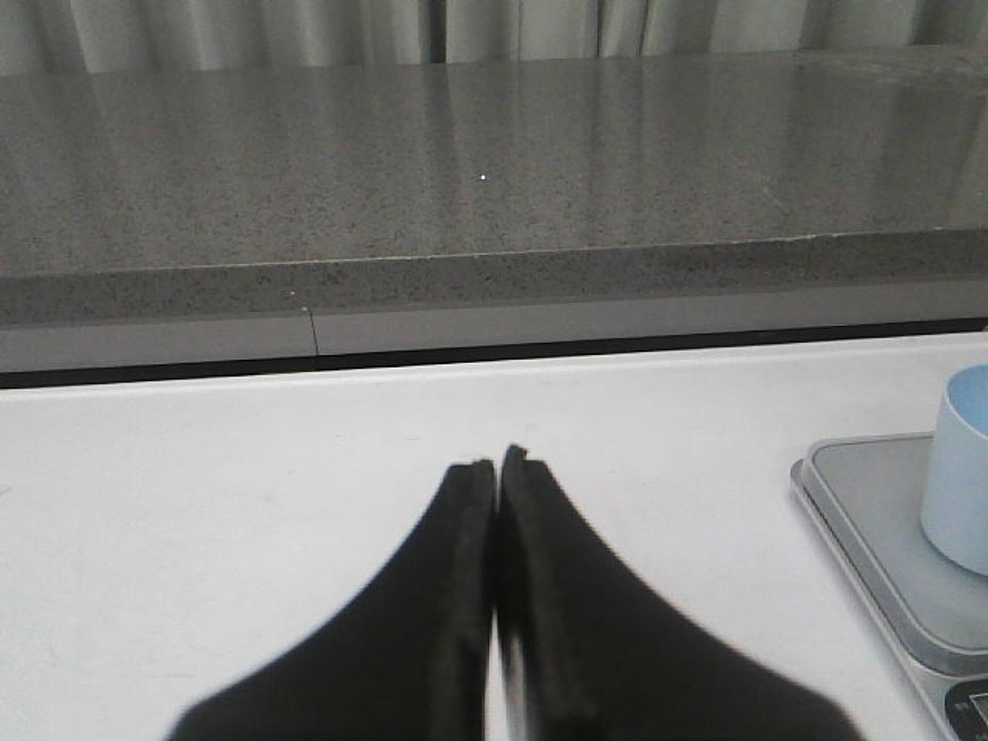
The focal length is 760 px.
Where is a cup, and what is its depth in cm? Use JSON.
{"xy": [954, 500], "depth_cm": 36.0}
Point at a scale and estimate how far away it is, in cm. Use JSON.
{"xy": [859, 485], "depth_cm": 42.3}
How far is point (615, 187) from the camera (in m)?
0.656
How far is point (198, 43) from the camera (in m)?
1.040
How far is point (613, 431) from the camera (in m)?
0.526
